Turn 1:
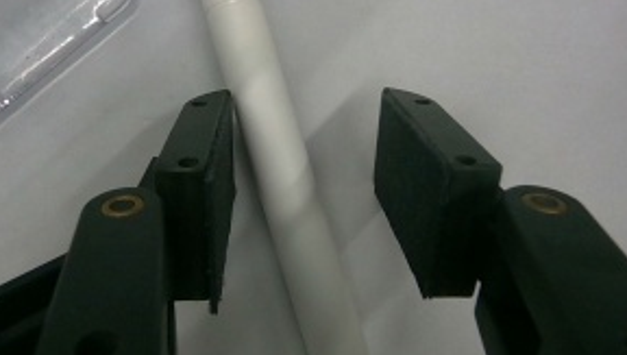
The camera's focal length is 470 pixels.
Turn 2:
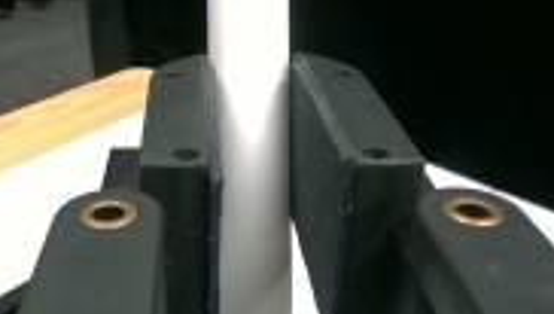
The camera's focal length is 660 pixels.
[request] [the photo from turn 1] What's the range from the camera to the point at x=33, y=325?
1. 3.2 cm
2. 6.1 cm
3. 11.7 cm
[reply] 2
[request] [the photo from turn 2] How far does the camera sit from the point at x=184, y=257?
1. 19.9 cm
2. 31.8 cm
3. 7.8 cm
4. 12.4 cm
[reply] 3
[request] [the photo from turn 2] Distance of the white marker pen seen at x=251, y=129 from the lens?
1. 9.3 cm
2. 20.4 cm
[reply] 1
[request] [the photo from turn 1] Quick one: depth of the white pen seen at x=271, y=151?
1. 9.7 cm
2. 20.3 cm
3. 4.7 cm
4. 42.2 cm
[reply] 1
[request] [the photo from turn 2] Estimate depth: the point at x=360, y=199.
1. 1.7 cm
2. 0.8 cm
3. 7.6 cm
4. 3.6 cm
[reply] 3
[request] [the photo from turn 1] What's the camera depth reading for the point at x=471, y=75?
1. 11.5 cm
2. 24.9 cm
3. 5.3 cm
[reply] 1
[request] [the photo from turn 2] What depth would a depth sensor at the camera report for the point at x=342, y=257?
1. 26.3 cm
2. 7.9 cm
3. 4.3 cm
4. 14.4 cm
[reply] 2
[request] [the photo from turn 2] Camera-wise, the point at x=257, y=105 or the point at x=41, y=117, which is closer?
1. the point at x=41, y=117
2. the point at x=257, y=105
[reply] 2
